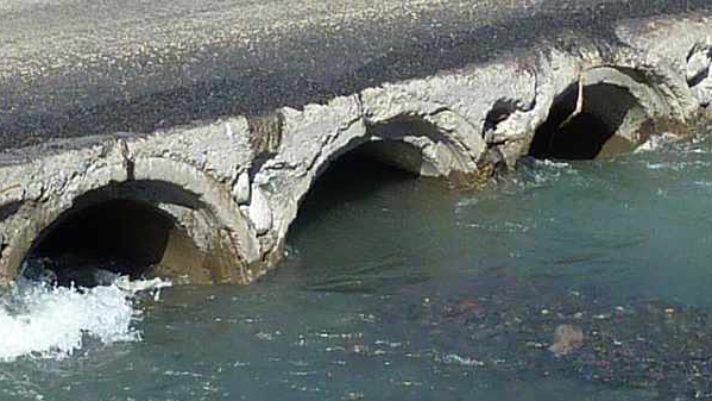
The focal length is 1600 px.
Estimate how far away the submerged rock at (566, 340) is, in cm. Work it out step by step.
Opposite edges: (552, 339), (584, 339)
Real size ~ 25.0 cm
Apparent size = 584 - 552 = 32 px
Distance from the camera = focal length * real size / apparent size = 1600 * 25.0 / 32 = 1250.0 cm
